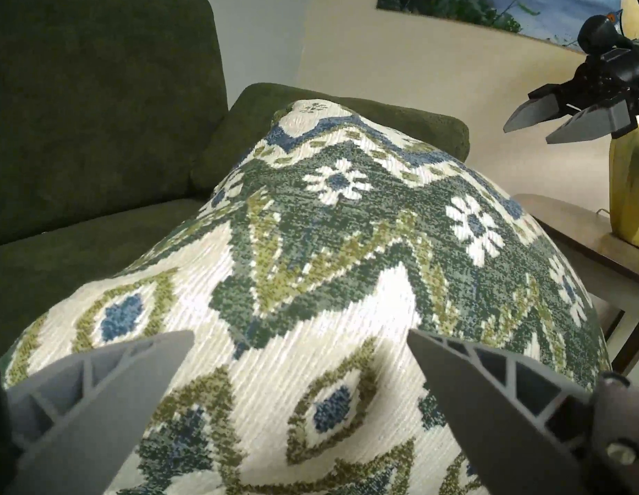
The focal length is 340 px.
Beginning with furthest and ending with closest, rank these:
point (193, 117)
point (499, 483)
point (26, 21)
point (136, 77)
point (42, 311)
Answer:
point (193, 117)
point (136, 77)
point (26, 21)
point (42, 311)
point (499, 483)

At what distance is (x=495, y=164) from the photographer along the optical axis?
1362mm

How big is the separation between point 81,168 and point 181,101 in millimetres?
244

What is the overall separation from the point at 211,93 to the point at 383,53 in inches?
41.88

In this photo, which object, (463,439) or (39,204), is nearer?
(463,439)

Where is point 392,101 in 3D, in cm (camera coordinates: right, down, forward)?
(33.7, -66.0, 149.1)

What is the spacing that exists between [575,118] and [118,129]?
0.627m

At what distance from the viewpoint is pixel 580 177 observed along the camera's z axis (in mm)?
1206

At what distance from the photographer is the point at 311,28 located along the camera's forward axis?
155.7cm

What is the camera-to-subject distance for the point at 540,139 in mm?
1250

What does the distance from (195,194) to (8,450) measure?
0.687 meters

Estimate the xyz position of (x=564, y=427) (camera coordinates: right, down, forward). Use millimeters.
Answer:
(53, 39, 64)

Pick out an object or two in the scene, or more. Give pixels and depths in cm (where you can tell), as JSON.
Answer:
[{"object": "round side table", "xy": [623, 259], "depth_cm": 65.0}, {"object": "throw pillow", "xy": [335, 282]}]

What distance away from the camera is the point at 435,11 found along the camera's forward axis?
4.231 ft

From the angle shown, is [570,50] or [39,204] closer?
[39,204]

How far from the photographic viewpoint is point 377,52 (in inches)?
57.37

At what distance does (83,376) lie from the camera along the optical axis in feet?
0.226

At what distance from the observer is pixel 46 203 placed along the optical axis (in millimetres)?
442
